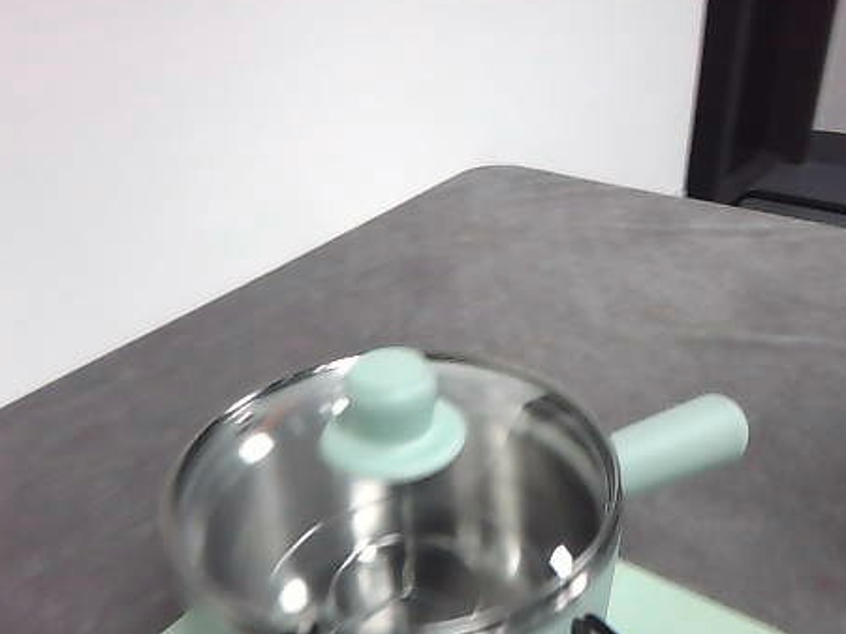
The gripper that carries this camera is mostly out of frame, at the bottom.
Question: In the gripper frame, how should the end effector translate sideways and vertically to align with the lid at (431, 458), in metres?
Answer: 0.006 to the left, then 0.033 down

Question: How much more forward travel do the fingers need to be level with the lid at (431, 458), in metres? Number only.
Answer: 0.150

